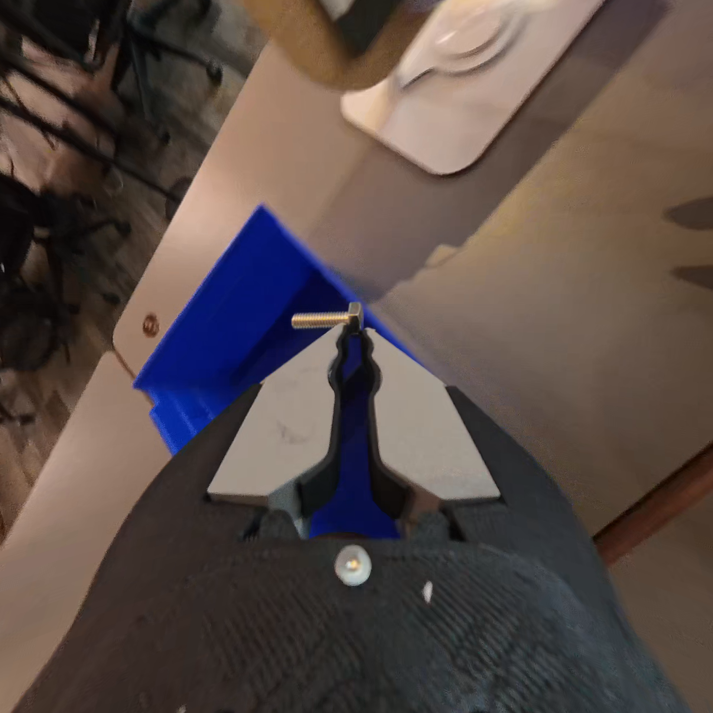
Operator: I want the one farther from the camera, the point at 684,259 or the point at 256,309.
A. the point at 256,309
B. the point at 684,259
Robot: A
Operator: Say whether the point at 446,365 is located less than 8in from the camera that shot this.
A. No
B. Yes
Robot: A
Operator: Can you tell if the point at 93,190 is closer to the camera than the point at 338,100?
A. No
B. Yes
Robot: A
Operator: Guess how far the point at 477,428 is from the lens.
A. 2in
B. 6in
C. 3in
D. 1in
Robot: C
Operator: Looking at this photo, what's the depth of the point at 414,507?
A. 3in
B. 2in
Robot: A
Operator: how far away is the point at 684,259 from the point at 338,100
A. 21in
B. 32in
C. 9in
D. 14in
Robot: D
